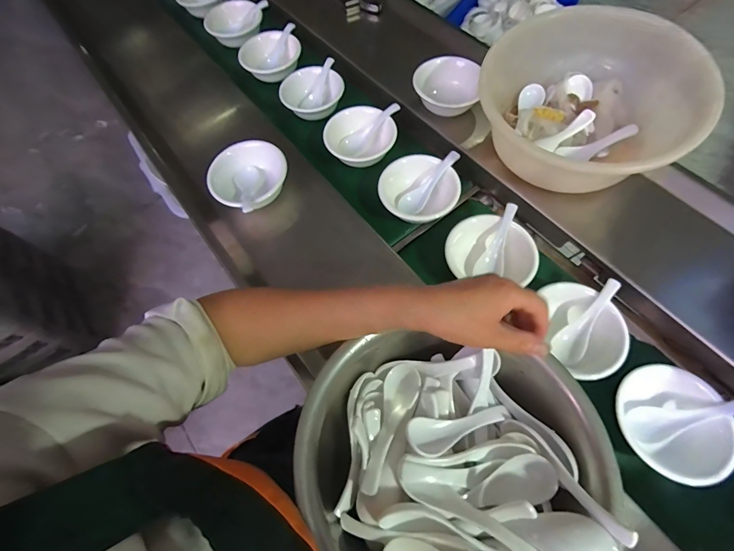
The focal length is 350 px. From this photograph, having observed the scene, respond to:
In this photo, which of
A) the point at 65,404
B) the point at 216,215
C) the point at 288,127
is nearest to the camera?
the point at 65,404

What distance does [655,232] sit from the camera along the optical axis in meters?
0.498

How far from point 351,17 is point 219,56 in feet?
0.985

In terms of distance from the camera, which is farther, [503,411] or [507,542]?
[503,411]

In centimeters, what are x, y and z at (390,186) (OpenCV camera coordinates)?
(3.6, -13.5, 53.9)

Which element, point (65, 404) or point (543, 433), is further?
point (543, 433)

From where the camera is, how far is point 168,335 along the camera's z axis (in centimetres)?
27.6

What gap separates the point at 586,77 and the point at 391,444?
58.2 cm

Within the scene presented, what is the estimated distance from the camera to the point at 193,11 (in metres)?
0.812

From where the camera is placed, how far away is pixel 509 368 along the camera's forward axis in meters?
0.351

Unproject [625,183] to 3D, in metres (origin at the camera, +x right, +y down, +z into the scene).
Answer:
(0.372, -0.133, 0.507)

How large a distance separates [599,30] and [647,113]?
13.3 centimetres

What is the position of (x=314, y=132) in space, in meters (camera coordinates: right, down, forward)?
(-0.097, -0.261, 0.645)

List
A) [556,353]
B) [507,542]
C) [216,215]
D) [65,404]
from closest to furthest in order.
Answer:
[65,404], [507,542], [556,353], [216,215]

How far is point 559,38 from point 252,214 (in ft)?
1.697

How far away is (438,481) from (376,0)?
2.704 feet

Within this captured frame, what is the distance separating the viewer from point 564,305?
45.6cm

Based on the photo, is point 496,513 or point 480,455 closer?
point 496,513

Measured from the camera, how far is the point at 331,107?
636 mm

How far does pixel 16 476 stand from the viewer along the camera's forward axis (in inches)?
6.18

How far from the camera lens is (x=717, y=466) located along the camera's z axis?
0.352 metres

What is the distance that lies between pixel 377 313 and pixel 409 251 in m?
0.233

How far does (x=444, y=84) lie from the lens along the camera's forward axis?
0.565 meters
